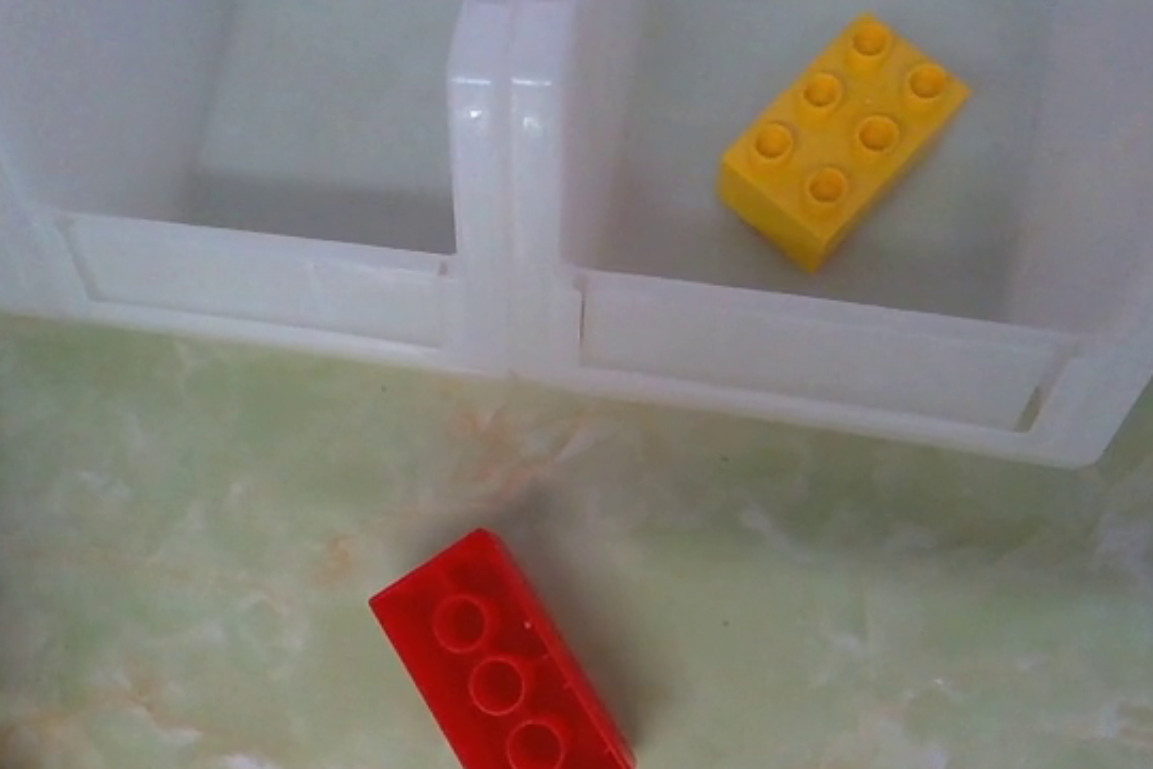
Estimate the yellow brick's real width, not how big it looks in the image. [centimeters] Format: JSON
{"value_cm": 3}
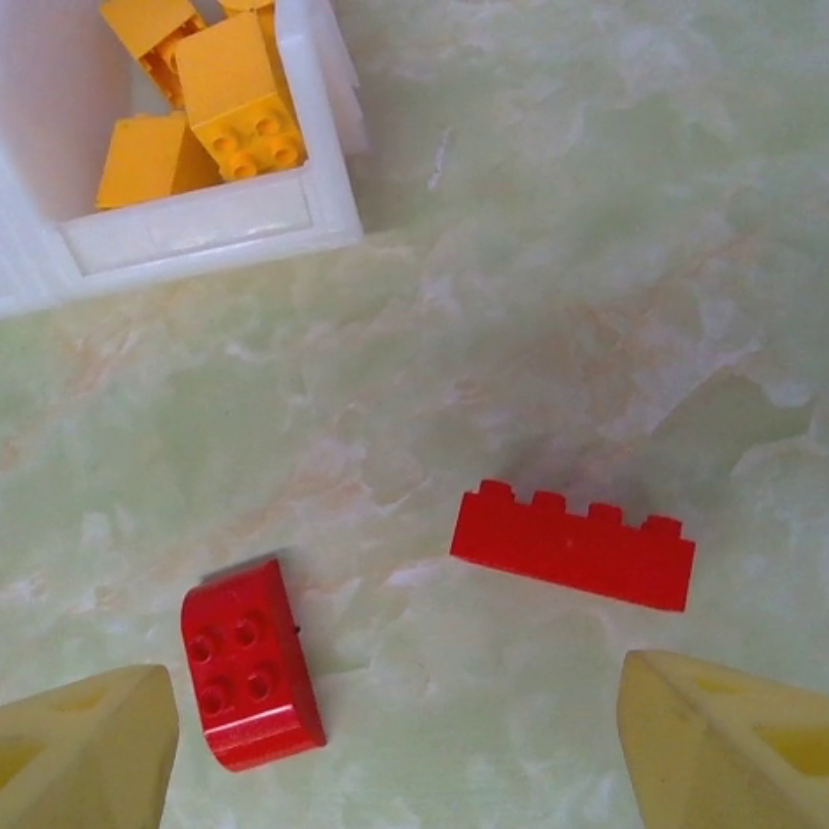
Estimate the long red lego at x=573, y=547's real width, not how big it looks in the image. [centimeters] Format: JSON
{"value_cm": 2}
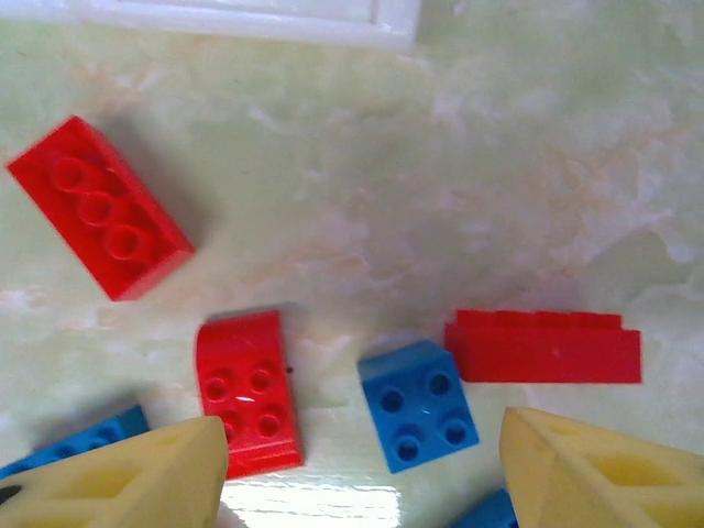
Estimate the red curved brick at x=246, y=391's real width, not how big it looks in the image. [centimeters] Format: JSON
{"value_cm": 3}
